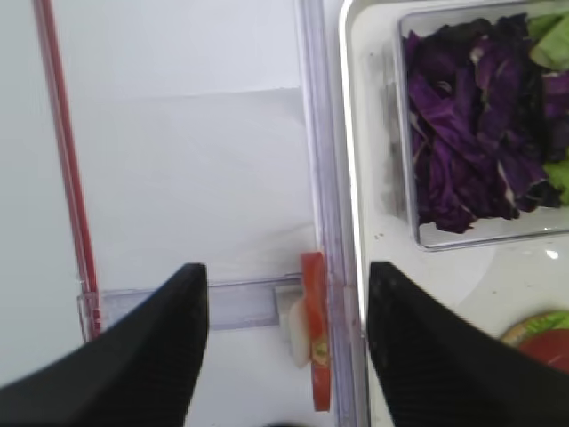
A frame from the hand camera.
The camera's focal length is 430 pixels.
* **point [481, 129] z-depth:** 265 mm
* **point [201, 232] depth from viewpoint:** 300 mm
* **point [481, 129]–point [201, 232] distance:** 192 mm
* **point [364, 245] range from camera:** 304 mm
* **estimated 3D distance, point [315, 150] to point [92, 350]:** 232 mm
